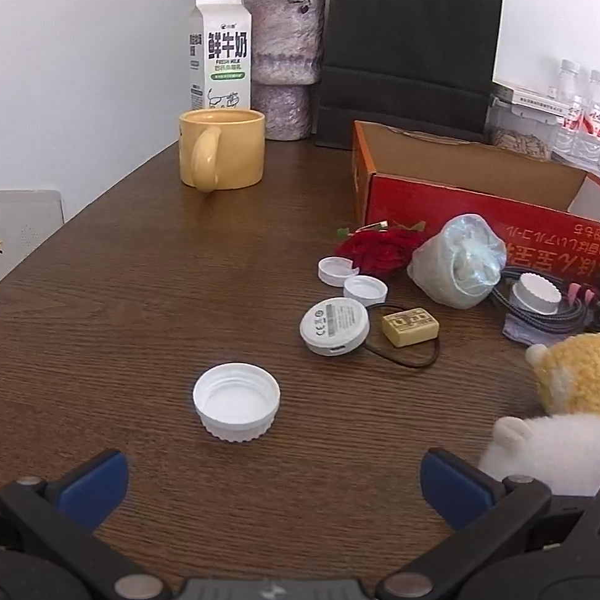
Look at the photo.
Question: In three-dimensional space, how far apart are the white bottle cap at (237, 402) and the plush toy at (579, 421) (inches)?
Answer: 6.2

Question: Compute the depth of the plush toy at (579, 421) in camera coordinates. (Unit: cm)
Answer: 16.8

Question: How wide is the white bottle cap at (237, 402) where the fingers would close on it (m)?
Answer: 0.041

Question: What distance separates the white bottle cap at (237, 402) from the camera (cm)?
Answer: 21.4

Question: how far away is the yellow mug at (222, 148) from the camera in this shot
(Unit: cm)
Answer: 44.7

